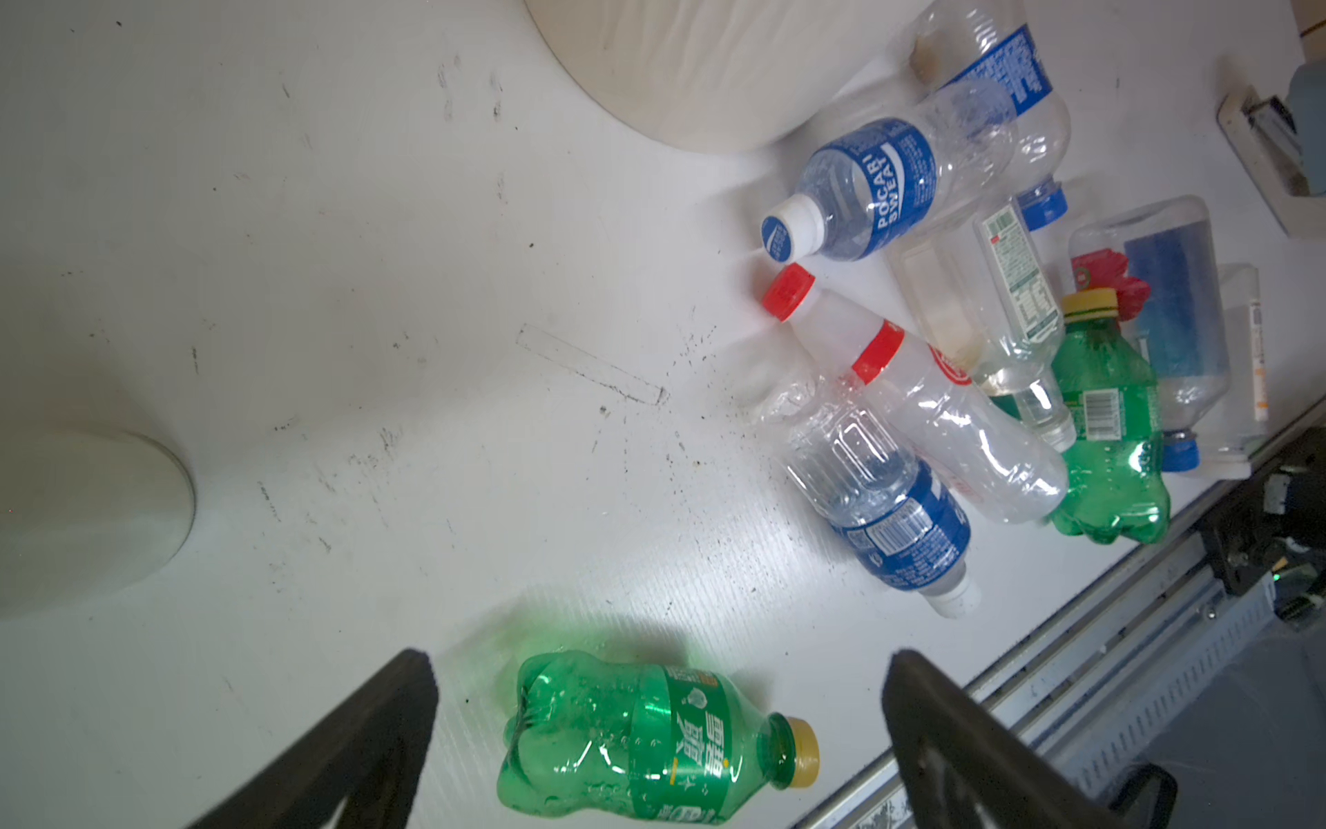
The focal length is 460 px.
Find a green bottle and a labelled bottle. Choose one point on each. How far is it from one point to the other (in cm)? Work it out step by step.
Green bottle: at (637, 740), depth ≈ 20.4 cm
Labelled bottle: at (914, 165), depth ≈ 24.3 cm
Offset in the image plane ≈ 29.4 cm
Depth offset = 24.3 − 20.4 = 3.9 cm
Straight-line distance = √(offset in the image plane² + depth offset²) = √(29.4² + 3.9²) = 29.7 cm
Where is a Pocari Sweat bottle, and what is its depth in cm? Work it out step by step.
Pixel: (877, 493)
Opposite edges: (837, 532), (923, 461)
Size in the image = √((923 − 837)² + (532 − 461)²) = 112 px
Actual size ≈ 5.7 cm
Distance = focal length × actual size / size in the image = 460 × 5.7 / 112 = 23.4 cm
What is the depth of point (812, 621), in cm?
29.0
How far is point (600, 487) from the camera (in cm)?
25.6
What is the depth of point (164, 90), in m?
0.21
